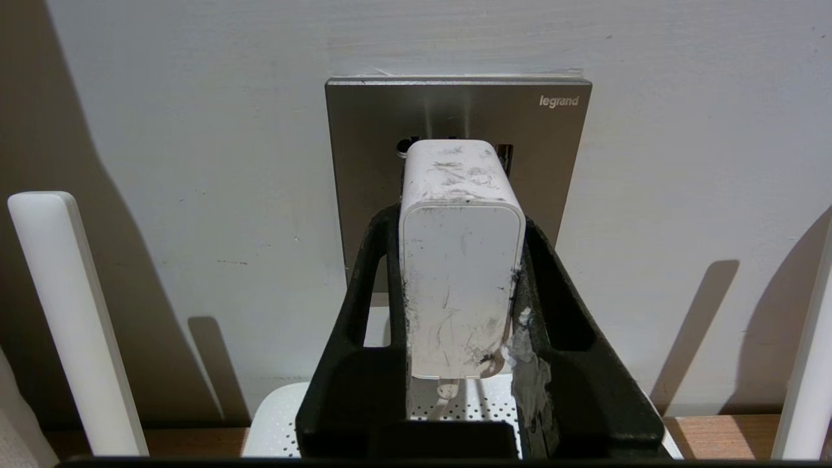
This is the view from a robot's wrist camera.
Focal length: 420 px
Q1. Does the white router have to move farther from or closer to the camera to get to the scuffed white adapter? Answer in JSON.
A1. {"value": "closer"}

Q2. State whether the white router lies to the right or left of the grey wall socket as seen in the image. Answer in JSON.
A2. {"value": "left"}

Q3. Locate the white router first; is the scuffed white adapter on its left or right side in the image? Answer in JSON.
A3. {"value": "right"}

Q4. Please say whether the scuffed white adapter is narrow enough for gripper fingers that open to 0.08 m. Answer in JSON.
A4. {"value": true}

